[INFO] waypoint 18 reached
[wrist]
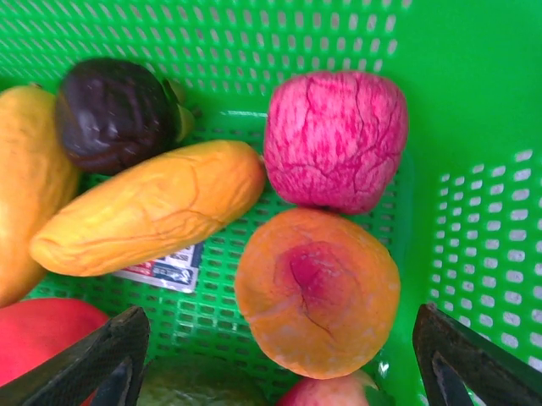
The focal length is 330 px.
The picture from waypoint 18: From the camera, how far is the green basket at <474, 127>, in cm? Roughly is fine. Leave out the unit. 14
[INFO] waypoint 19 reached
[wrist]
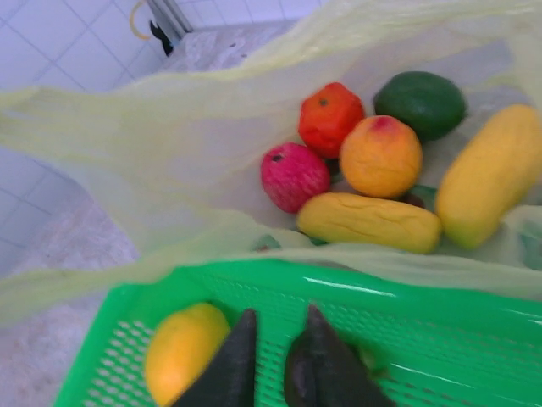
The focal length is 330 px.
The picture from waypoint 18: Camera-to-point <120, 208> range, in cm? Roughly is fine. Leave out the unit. 15
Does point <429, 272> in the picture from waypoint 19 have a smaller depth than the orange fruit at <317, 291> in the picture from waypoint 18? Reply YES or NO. NO
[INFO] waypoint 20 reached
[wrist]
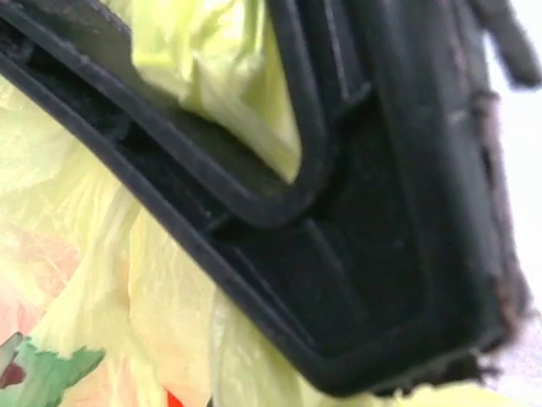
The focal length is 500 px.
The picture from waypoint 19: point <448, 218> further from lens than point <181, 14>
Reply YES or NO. NO
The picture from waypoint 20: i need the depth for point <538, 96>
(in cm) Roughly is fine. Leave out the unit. 59
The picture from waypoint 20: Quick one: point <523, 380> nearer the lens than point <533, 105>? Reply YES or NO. YES
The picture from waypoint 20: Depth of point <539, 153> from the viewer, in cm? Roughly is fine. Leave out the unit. 58
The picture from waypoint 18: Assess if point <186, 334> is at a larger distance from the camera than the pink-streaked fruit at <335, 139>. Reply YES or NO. YES
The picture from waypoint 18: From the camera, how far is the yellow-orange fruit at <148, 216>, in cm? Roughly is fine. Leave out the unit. 15
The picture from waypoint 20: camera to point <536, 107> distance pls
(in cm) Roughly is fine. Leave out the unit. 59
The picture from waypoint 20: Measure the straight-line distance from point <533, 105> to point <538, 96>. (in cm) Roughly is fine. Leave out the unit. 1
